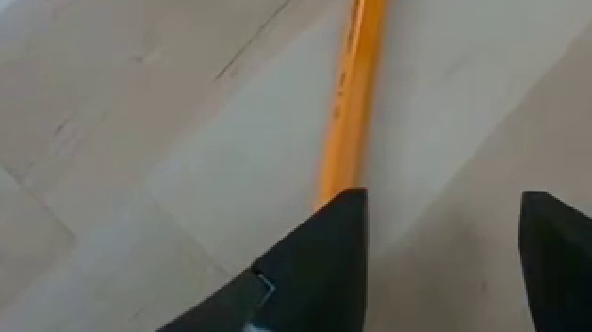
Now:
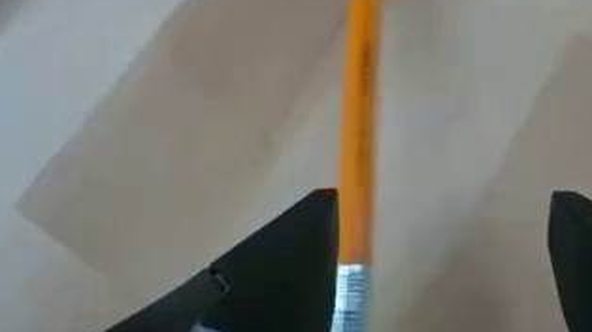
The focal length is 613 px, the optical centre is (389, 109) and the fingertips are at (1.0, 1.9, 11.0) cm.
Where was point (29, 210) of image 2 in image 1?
out of view
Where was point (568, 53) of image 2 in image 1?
[579, 38]
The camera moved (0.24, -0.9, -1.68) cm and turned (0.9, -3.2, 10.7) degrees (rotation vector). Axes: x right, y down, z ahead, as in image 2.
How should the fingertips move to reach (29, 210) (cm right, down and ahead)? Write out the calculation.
In image 1: out of view, so can't triangulate
Depth by eye ≈ 13.5 cm
Right of the camera = (x − centre x) × depth / focal length = (29 − 389) × 13.5 / 613 = -7.9 cm
Down from the camera = (y − centre y) × depth / focal length = (210 − 109) × 13.5 / 613 = 2.2 cm
Offset = (right, down, depth) − fingertips = (-7.9, 2.2, 13.5) − (1.0, 1.9, 11.0) = (-8.9, 0.3, 2.5) cm
Between the fingers? no
